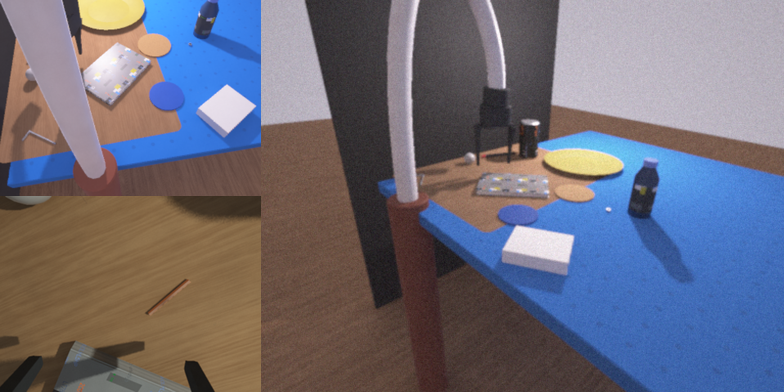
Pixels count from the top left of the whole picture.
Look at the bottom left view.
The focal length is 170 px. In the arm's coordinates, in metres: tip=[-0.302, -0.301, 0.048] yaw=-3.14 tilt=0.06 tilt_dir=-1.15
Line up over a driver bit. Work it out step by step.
Driver bit: pixel (169, 296)
Spot straight below the gripper: (118, 335)
Offset right in the picture ≈ 0.035 m
Offset up in the picture ≈ 0.034 m
Picture right, in the arm's axes = (cos(yaw), sin(yaw)) = (cos(-3.14), sin(-3.14)) = (-1.000, -0.002)
Picture up, in the arm's axes = (-sin(yaw), cos(yaw)) = (0.002, -1.000)
Move = offset right × picture right + offset up × picture up = 0.035 × (-1.000, -0.002) + 0.034 × (0.002, -1.000) = (-0.035, -0.034) m
New position = tip + move = (-0.302, -0.301) + (-0.035, -0.034) = (-0.337, -0.335) m
Length of the move = √((-0.035)² + (-0.034)²) = 0.049 m
Already lined up (within 0.02 m)? 0.049 ≥ 0.02, so no
